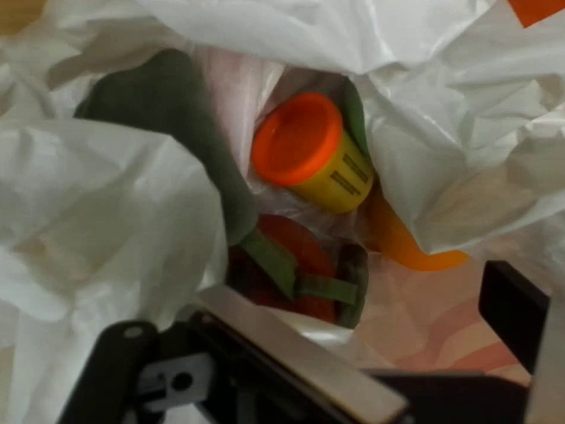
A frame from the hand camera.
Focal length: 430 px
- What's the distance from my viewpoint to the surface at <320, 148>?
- I'd say 18.6 centimetres.
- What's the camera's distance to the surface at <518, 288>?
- 13.8 centimetres or so.
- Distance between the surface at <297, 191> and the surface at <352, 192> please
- It's about 3.0 centimetres.
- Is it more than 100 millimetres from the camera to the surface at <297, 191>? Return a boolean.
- true
